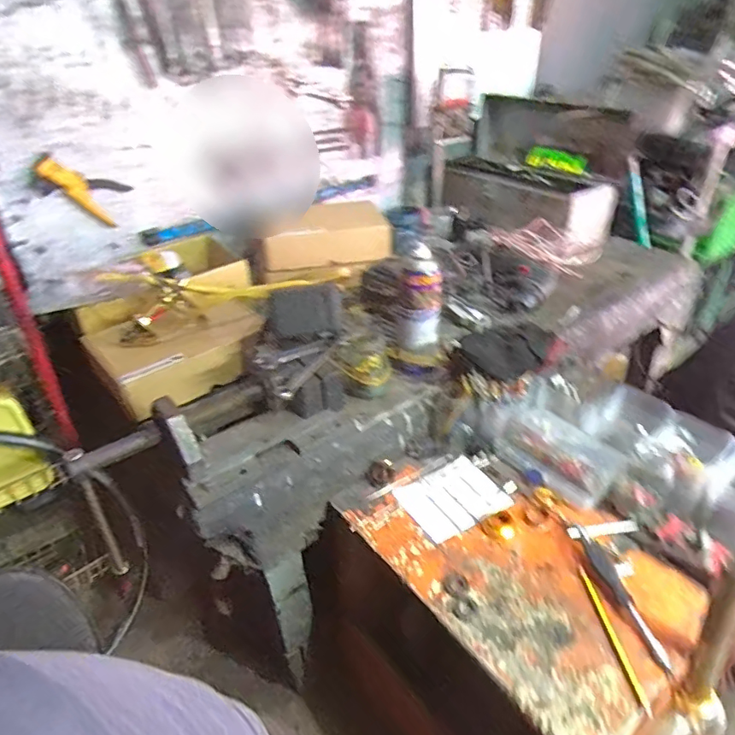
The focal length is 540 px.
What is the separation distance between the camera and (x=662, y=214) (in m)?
1.427

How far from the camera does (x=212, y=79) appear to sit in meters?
1.108

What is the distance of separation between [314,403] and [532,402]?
1.159ft

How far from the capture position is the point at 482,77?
158.9 cm

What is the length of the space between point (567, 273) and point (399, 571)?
770 millimetres

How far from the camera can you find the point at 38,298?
0.957 metres

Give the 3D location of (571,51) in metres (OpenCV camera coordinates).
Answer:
(0.677, -1.049, 1.778)

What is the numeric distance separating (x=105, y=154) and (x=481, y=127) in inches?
42.64

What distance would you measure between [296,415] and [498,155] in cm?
126.7

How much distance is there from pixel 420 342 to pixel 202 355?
36.3 cm

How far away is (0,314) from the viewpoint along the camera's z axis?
2.972 ft

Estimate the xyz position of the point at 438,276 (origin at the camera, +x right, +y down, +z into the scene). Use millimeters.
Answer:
(112, -144, 848)

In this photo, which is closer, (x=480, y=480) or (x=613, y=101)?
(x=480, y=480)

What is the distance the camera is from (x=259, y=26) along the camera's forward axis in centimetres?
113.6

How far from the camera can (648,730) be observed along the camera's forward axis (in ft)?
2.034

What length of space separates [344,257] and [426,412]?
1.476 ft

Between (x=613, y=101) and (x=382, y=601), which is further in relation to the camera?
(x=613, y=101)

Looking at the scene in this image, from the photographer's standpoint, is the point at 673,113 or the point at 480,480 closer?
the point at 480,480

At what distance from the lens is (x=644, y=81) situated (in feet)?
4.343

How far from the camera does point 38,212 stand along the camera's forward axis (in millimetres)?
980

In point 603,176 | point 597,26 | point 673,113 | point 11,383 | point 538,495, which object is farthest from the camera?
point 597,26

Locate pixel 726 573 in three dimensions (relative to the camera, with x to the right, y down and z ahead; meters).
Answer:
(0.350, 0.201, 0.523)

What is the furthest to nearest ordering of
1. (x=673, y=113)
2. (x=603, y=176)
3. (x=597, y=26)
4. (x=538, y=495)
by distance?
(x=597, y=26), (x=603, y=176), (x=673, y=113), (x=538, y=495)
